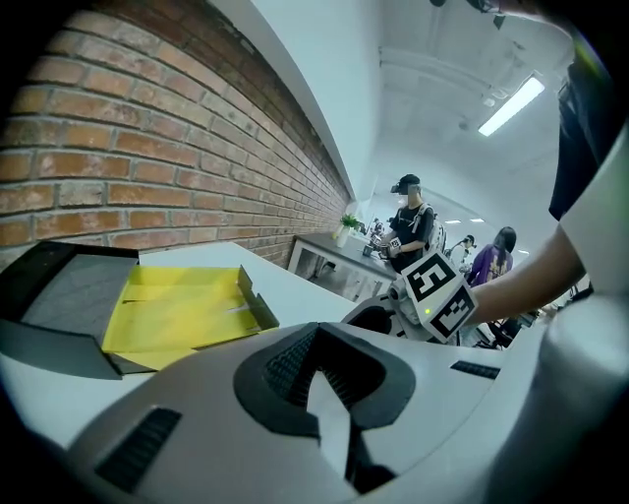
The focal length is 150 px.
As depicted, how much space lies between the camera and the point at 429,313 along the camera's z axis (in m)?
0.120

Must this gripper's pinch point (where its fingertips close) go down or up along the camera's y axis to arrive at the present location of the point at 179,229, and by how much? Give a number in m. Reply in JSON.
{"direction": "up", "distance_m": 0.116}

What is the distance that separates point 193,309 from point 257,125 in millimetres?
616

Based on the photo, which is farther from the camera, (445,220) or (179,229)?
(445,220)

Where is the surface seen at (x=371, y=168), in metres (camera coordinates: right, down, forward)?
(1.093, -1.583, 2.554)

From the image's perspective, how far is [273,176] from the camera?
656mm

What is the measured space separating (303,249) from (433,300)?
41.27 inches

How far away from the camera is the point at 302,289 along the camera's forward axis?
41.9cm

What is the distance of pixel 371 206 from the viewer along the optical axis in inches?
137.28

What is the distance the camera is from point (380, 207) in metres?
3.376

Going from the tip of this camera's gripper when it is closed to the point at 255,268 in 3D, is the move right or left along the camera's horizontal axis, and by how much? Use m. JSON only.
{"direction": "left", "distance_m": 0.197}

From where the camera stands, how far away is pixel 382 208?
11.048 feet

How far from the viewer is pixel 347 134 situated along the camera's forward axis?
2.979ft

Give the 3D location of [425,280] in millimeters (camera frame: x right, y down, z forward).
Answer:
(130, 35, 152)

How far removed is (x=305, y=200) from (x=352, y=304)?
0.852 meters

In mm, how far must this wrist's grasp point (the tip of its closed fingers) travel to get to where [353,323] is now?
127

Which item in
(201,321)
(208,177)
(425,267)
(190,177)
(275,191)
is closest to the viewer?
(425,267)

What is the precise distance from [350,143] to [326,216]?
84.7cm

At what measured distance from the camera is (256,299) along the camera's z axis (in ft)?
0.830

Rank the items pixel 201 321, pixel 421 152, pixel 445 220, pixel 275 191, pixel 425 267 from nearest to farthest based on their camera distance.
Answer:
pixel 425 267 → pixel 201 321 → pixel 275 191 → pixel 421 152 → pixel 445 220

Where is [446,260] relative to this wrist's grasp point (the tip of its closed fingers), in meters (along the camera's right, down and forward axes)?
(0.144, -0.042, 0.029)

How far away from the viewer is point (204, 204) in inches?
15.92

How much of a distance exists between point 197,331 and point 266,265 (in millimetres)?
325

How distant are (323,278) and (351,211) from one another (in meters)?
1.356

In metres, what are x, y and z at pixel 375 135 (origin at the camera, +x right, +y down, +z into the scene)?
(1.020, -1.946, 2.030)

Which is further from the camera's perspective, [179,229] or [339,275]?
[339,275]

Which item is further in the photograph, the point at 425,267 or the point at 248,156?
the point at 248,156
